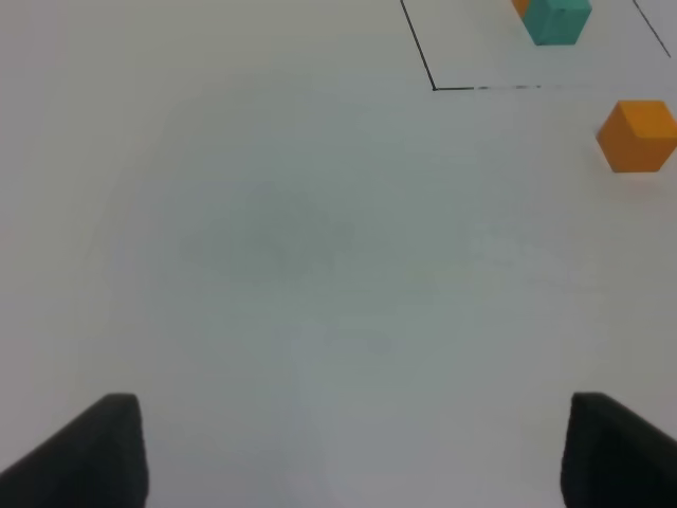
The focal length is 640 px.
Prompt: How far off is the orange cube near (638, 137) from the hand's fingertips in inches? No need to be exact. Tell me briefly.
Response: Estimated at 17 inches.

